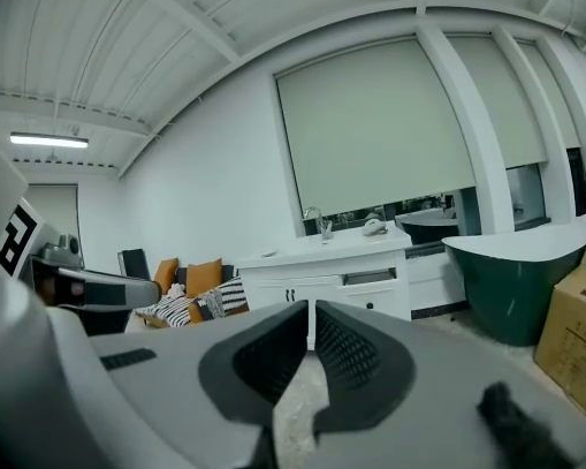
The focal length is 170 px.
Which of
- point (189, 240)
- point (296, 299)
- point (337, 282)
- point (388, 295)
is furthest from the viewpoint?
point (189, 240)

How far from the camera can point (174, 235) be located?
2.268 meters

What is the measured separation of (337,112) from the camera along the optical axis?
1353 millimetres

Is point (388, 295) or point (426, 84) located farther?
point (426, 84)

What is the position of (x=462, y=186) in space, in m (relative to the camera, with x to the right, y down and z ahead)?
(1.403, -0.373, 1.025)

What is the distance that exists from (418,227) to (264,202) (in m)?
1.657

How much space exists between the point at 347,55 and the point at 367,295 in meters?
2.162

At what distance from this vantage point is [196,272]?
1836mm

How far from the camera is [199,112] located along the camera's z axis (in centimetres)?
184.2

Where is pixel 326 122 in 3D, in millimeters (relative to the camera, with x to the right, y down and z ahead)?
(300, -1048, 1414)

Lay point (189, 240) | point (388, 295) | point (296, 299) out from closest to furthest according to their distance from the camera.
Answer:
point (388, 295), point (296, 299), point (189, 240)

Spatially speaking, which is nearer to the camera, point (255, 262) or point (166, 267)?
point (255, 262)

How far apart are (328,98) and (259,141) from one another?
0.799 metres

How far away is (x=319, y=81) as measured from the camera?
136.0 cm

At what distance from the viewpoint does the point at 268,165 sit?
151.1 centimetres

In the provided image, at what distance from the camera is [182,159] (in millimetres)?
2039

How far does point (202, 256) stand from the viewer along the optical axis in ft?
6.717

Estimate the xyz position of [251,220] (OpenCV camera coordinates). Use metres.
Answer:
(-0.400, -0.129, 1.659)

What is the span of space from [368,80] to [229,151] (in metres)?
1.584

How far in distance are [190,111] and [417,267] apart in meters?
3.214

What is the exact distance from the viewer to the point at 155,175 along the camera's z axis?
2.380m

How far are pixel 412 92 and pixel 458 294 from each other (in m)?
1.783

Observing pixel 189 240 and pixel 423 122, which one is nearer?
pixel 423 122
